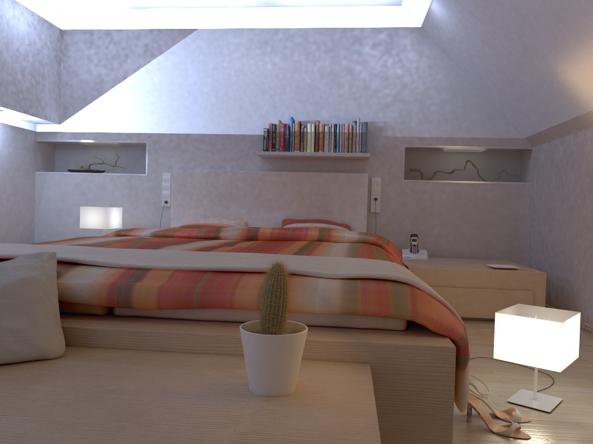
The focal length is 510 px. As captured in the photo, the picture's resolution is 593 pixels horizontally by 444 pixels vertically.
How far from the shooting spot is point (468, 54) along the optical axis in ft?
12.6

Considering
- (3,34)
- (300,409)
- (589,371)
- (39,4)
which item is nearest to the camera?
(300,409)

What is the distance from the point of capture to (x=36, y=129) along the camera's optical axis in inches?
179

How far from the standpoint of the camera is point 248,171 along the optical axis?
14.0 ft

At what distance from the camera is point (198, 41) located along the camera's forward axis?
4.39 meters

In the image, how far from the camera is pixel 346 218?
4195 millimetres

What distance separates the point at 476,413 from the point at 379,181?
2.67 meters

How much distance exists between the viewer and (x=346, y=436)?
0.87 metres

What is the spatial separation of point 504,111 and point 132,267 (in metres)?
3.44

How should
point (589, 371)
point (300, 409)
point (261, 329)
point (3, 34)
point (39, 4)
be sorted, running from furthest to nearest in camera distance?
point (39, 4) → point (3, 34) → point (589, 371) → point (261, 329) → point (300, 409)

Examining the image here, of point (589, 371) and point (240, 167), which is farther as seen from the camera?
point (240, 167)

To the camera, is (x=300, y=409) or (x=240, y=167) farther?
(x=240, y=167)

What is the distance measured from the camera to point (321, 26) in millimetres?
4284

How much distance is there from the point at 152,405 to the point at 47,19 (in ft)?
14.1

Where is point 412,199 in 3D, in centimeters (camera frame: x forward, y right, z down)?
(424, 95, -18)

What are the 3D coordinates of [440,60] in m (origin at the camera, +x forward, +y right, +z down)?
(4.19, 1.18, -1.32)

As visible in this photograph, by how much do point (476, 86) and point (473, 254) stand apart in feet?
4.49

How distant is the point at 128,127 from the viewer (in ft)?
14.7

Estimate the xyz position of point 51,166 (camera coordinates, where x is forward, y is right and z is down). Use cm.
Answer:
(480, -229, -52)

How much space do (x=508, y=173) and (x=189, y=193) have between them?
8.99ft

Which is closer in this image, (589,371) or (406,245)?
(589,371)

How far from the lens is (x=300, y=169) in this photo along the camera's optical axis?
14.2 feet

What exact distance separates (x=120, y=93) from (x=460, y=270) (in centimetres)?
318
